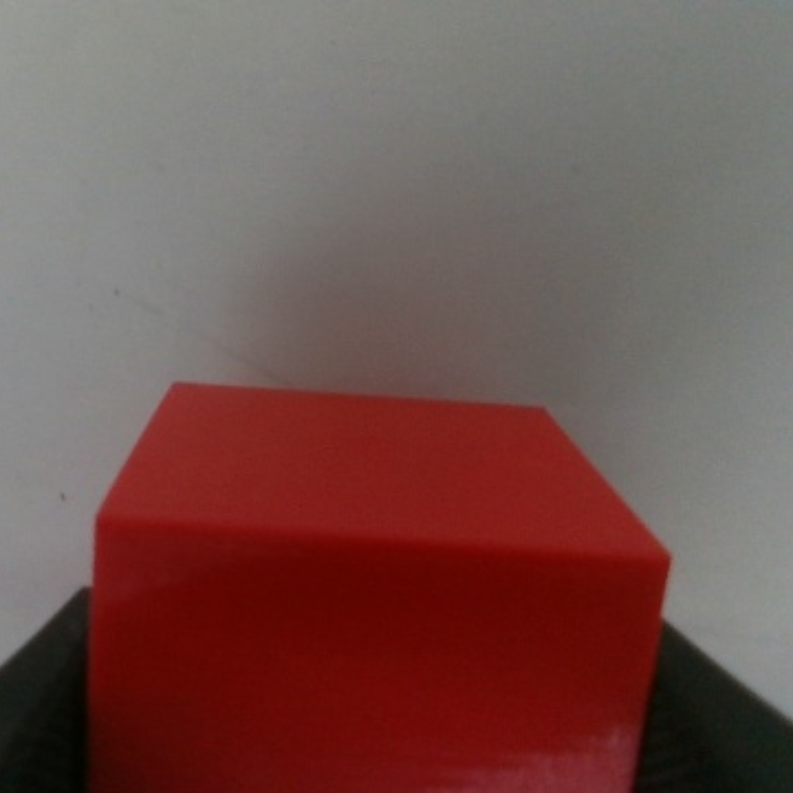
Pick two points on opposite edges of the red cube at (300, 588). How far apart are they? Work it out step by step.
Real size ≈ 5.2 cm
Endpoints: (93, 588), (664, 588)
Size in the image = 664 − 93 = 571 px
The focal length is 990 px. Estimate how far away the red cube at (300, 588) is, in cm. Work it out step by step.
Depth = focal length × real size / size in the image = 990 × 5.2 / 571 = 9.0 cm
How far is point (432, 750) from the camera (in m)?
0.09
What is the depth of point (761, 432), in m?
0.14
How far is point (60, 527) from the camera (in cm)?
15.5
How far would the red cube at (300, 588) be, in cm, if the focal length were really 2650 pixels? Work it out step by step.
Depth = focal length × real size / size in the image = 2650 × 5.2 / 571 = 24.1 cm
